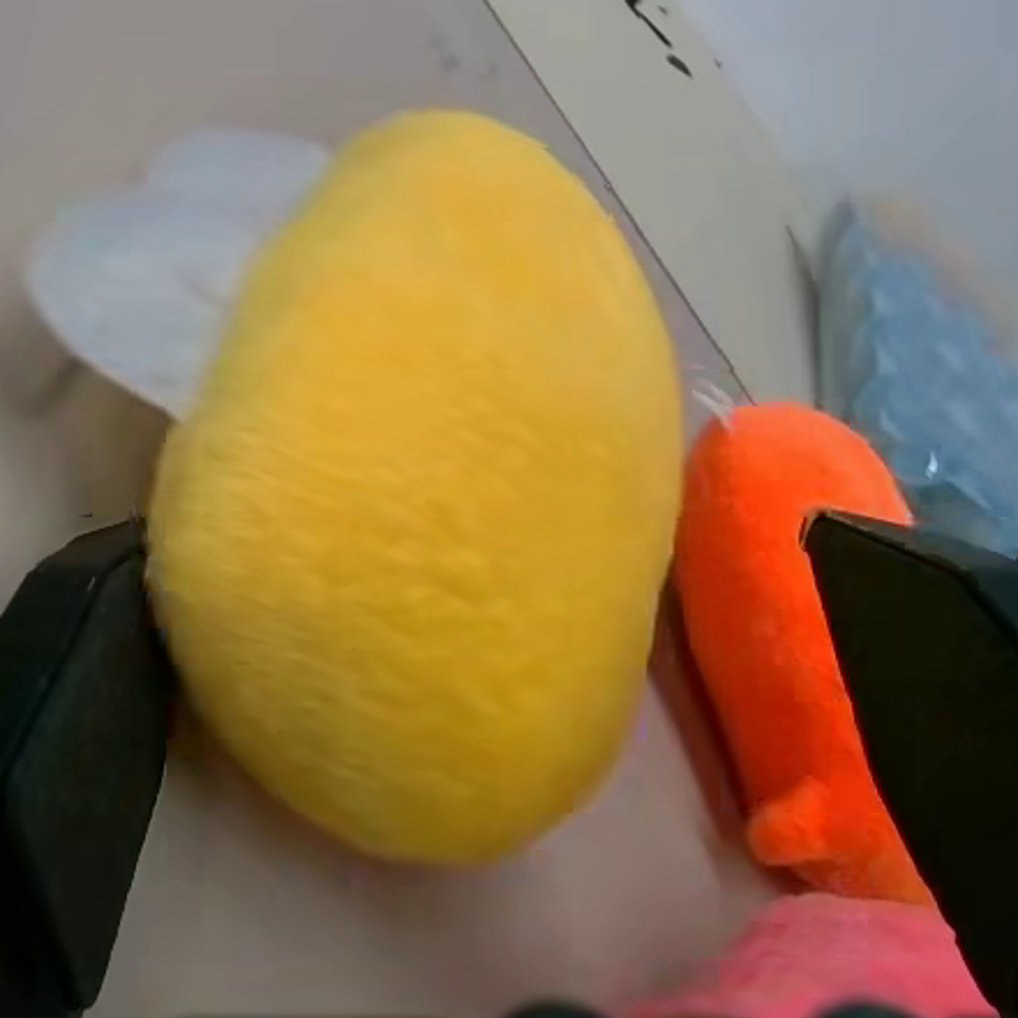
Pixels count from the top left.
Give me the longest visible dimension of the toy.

3.3 inches.

